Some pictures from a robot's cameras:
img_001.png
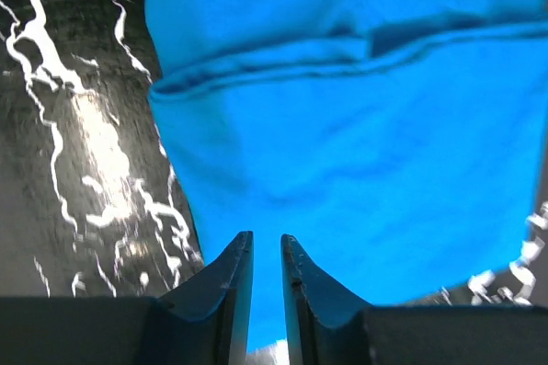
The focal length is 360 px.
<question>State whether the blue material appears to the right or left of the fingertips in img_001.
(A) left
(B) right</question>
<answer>(B)</answer>
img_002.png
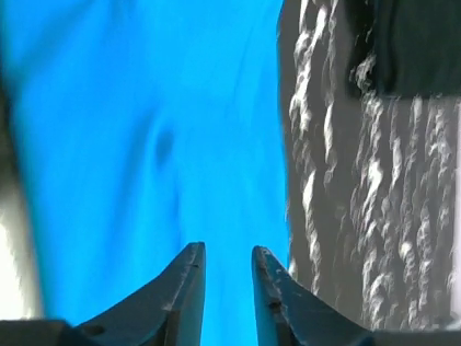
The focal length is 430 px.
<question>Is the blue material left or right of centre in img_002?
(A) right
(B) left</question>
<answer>(B)</answer>
